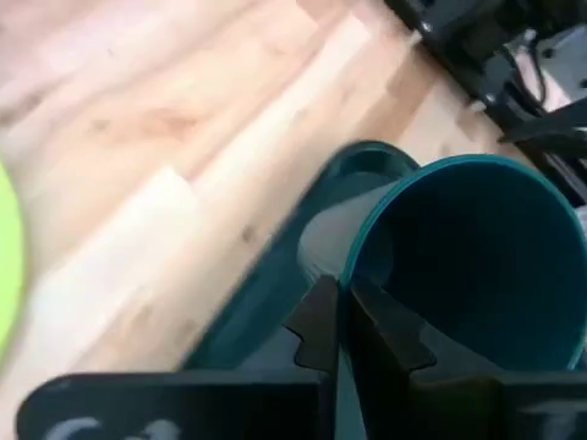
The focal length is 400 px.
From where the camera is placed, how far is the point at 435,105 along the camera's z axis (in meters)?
0.440

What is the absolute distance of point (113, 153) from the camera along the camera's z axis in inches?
10.39

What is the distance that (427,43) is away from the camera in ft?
1.461

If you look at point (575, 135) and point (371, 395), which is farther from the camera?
point (575, 135)

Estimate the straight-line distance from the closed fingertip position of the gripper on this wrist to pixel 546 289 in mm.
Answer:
76

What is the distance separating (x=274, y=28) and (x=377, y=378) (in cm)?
35.5

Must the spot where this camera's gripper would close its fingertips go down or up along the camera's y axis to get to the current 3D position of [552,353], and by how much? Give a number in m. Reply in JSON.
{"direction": "down", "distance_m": 0.022}

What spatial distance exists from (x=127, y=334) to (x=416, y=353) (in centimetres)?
21.6

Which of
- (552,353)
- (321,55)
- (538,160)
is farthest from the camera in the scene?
(538,160)

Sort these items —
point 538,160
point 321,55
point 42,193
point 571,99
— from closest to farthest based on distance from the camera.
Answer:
point 42,193, point 321,55, point 538,160, point 571,99

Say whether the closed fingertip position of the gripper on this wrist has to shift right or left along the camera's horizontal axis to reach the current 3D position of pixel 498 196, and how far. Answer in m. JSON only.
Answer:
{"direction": "right", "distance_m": 0.061}

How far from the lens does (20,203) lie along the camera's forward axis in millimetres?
232

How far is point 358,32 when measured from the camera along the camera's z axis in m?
0.416

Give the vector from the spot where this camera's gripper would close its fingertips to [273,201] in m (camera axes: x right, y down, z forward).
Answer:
(-0.029, -0.035, 0.199)

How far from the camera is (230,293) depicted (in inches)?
10.73

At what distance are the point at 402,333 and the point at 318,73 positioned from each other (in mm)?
339

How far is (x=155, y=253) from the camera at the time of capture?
0.258m

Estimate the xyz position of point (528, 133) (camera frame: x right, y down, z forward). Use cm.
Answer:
(13.7, -5.0, 22.5)

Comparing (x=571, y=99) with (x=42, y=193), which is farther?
(x=571, y=99)

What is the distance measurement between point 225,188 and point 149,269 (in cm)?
7.9

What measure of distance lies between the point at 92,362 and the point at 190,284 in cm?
7.1

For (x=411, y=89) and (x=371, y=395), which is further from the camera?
(x=411, y=89)

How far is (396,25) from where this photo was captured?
45.1 centimetres

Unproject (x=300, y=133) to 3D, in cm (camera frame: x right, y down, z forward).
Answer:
(0.6, -7.3, 33.9)

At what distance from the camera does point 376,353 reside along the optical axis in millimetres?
73

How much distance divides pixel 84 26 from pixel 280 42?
15.9cm

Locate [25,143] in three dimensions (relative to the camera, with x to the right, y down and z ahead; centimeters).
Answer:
(-16.2, -4.6, 24.2)
